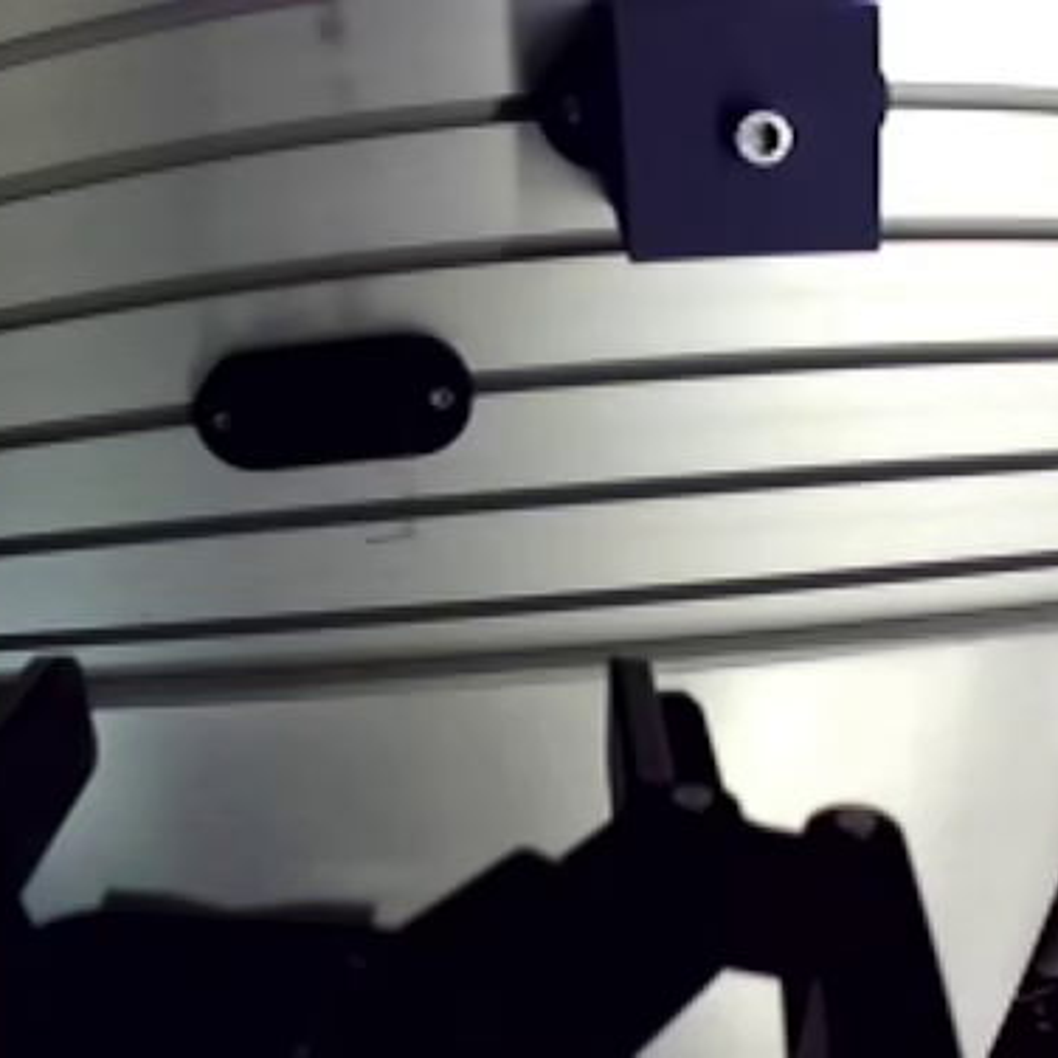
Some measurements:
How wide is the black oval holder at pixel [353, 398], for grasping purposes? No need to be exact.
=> ~5 centimeters
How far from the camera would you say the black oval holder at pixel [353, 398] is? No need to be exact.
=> ~38 centimeters
